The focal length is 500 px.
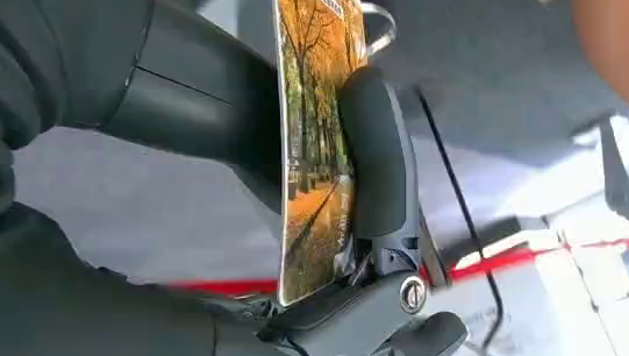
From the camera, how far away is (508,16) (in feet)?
6.202

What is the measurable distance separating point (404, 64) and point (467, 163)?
144.0cm

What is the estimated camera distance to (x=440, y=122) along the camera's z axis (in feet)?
8.427

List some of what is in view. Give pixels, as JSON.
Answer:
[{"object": "card", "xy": [315, 109]}]

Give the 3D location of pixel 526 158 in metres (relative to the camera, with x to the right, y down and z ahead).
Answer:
(1.537, -0.141, 3.522)

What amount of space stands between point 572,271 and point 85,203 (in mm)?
4590

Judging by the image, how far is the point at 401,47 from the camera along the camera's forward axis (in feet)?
6.236

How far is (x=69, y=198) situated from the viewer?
2197 millimetres

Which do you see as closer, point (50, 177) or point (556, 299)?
point (50, 177)

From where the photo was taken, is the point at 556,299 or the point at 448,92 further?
the point at 556,299

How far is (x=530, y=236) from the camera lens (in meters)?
5.019

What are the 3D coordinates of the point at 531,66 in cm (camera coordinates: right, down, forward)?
(102.7, -52.5, 230.4)

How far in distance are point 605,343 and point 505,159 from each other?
266.6 centimetres

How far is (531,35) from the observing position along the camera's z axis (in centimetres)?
206.0

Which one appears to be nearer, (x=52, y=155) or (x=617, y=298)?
(x=52, y=155)

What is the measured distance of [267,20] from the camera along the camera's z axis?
132.8cm

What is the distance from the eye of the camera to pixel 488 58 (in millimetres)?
2133

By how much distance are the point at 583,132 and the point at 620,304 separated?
2.423 metres
